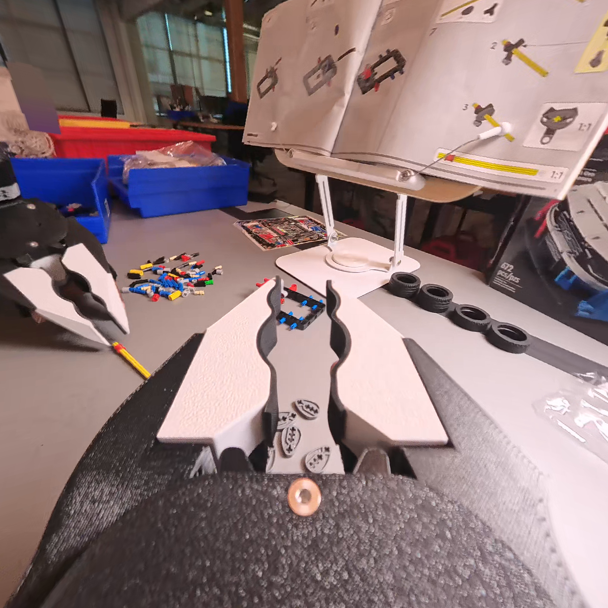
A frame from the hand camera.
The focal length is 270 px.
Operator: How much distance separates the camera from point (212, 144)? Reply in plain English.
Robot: I'd say 364.1 cm.
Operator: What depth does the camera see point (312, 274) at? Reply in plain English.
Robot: The camera is 43.4 cm from point (312, 274).
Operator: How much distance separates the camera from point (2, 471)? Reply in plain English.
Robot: Point (2, 471) sits about 18.2 cm away.
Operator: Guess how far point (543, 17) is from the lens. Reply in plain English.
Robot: Its depth is about 23.2 cm.
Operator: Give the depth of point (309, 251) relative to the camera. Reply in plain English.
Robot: I'd estimate 51.0 cm.
